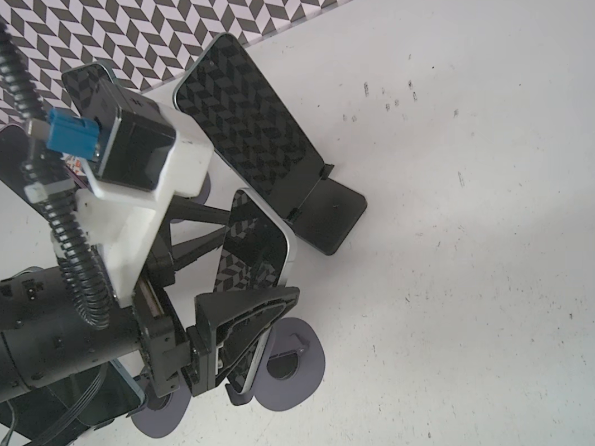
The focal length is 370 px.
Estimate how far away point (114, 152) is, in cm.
14.8
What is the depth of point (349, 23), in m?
0.489
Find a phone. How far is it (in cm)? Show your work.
Position in the image: (226, 95)
Endpoints: (196, 62), (348, 233)
Size in the image = √((348 - 196)² + (233 - 62)²) = 229 px
Physical size ≈ 19.6 cm
Distance from the camera = focal length × physical size / size in the image = 370 × 19.6 / 229 = 31.7 cm
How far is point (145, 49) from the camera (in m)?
0.599
